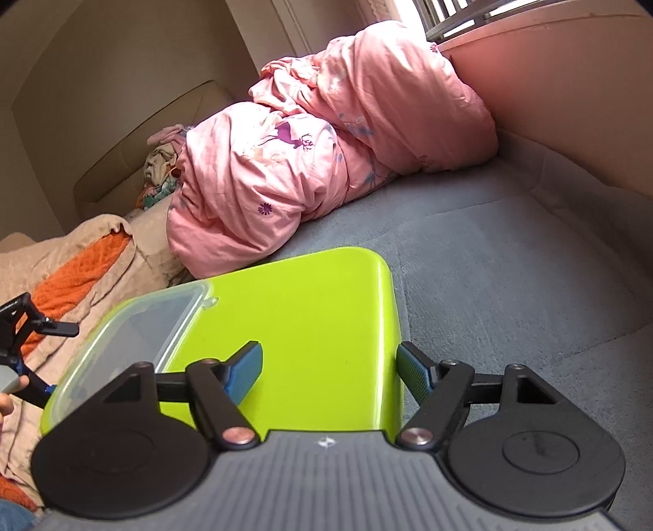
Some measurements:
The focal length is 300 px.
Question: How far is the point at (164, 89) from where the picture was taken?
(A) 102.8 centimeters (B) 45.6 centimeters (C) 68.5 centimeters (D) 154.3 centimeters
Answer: D

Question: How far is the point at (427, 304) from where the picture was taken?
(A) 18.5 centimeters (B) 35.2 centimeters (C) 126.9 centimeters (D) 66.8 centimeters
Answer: B

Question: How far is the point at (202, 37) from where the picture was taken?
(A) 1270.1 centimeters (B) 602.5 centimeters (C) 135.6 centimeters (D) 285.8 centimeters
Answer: C

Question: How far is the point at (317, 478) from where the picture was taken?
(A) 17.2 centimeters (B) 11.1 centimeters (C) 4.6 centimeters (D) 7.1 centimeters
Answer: C

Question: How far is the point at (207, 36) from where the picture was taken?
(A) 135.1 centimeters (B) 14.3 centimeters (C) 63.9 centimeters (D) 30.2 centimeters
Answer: A

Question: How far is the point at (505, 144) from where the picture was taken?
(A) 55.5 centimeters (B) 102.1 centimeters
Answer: A

